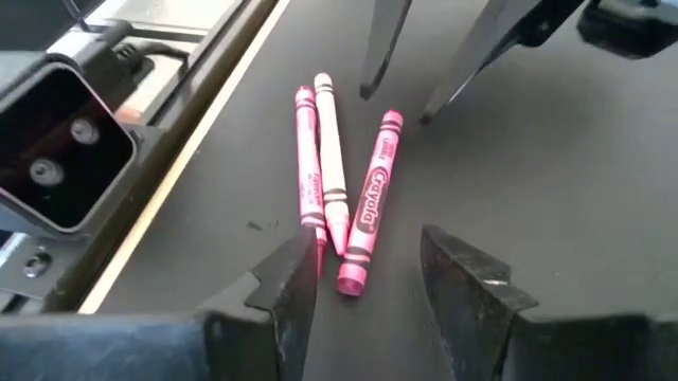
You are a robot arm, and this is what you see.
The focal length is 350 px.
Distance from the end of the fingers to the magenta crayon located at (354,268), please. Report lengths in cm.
0.8

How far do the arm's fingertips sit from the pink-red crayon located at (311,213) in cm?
2.6

